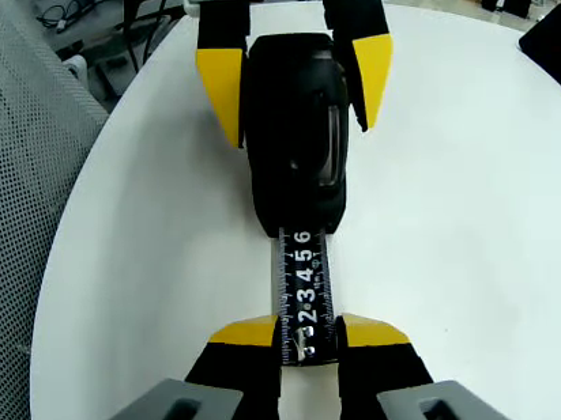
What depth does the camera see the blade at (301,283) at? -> ~13.0 cm
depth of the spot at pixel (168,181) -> ~18.1 cm
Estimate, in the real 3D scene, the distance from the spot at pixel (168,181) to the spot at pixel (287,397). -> ~14.6 cm
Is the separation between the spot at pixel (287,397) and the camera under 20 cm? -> yes
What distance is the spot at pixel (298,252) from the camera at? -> ~13.7 cm
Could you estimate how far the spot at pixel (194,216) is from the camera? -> ~16.5 cm
